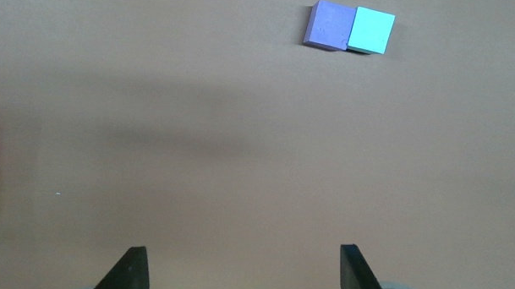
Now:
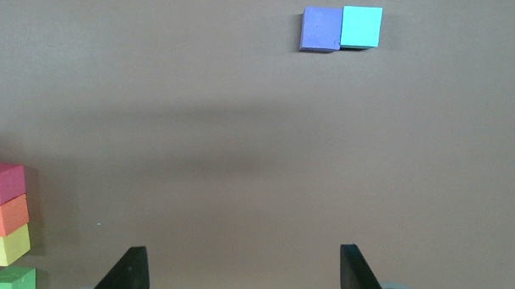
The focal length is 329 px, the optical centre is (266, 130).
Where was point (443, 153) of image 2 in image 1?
[423, 167]
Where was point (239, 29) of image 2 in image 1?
[244, 11]
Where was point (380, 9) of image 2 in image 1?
[392, 17]
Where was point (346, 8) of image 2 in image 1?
[360, 9]
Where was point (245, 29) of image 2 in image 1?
[251, 12]
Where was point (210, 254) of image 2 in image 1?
[176, 239]
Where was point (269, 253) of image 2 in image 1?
[238, 244]
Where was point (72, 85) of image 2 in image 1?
[49, 38]
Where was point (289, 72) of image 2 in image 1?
[289, 64]
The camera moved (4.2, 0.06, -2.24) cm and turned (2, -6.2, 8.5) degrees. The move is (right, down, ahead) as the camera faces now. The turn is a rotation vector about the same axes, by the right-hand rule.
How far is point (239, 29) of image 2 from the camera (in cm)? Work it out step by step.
Match in image 1: (244, 11)
Lens distortion: small
With the camera's turn undone = (244, 11) rotated by (-2, 6.2, -8.5) degrees = (263, 26)
Disparity in x = 263 − 239 = 24 px
Pixels from centre = 263 − 266 = -3 px
Depth = (focal length × move right − pixels from centre × move ahead) / disparity = (329 × 4.2 − (-3) × (-2.24)) / 24 = (1381.8 − 6.72) / 24 = 1375.08 / 24 = 57.3 cm
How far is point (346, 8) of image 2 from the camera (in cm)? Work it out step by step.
Match in image 1: (360, 9)
Lens distortion: small
With the camera's turn undone = (360, 9) rotated by (-2, 6.2, -8.5) degrees = (379, 3)
Disparity in x = 379 − 346 = 33 px
Pixels from centre = 379 − 266 = 113 px
Depth = (focal length × move right − pixels from centre × move ahead) / disparity = (329 × 4.2 − 113 × (-2.24)) / 33 = (1381.8 − (-253.12)) / 33 = 1634.92 / 33 = 49.5 cm
